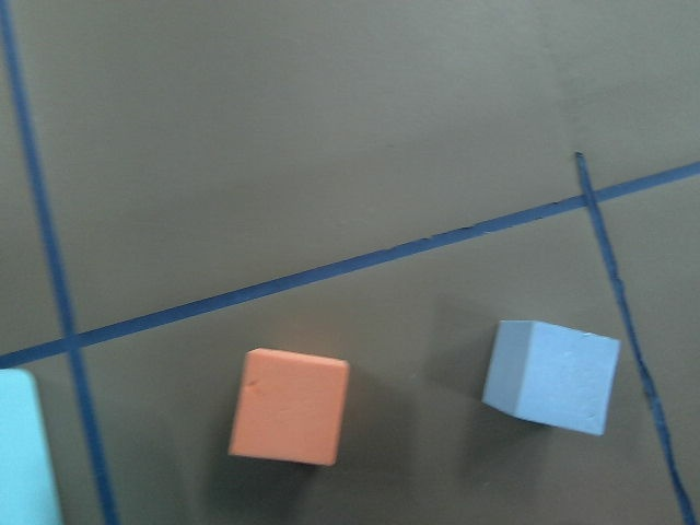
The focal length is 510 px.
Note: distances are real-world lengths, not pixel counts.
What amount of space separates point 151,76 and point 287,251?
167 mm

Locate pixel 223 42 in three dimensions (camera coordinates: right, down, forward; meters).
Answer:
(-0.097, -0.171, 0.388)

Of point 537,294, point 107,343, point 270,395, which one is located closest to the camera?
point 270,395

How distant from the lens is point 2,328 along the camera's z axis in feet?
1.167

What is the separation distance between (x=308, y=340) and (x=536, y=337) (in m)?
0.156

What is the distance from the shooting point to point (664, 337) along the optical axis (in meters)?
0.393

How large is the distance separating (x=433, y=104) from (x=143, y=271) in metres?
0.252

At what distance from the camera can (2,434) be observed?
34.4cm

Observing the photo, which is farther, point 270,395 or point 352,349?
point 352,349

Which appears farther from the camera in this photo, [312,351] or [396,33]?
[396,33]

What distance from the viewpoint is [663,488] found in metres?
0.382

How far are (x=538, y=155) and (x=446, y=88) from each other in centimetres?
9.0

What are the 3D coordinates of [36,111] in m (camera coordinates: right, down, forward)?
(-0.230, -0.113, 0.372)

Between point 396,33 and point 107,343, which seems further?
point 396,33

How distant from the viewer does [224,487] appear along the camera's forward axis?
35.7 centimetres

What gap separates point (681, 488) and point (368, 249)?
299 mm

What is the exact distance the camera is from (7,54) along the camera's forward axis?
0.374m

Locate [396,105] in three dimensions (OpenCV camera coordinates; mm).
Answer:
(36, -124, 394)

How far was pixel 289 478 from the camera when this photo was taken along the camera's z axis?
361mm

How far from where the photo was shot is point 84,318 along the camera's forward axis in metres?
0.361

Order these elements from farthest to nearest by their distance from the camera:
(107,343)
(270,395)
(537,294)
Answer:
(537,294) > (107,343) > (270,395)

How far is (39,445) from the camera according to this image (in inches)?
13.58

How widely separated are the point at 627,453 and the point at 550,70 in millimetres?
303
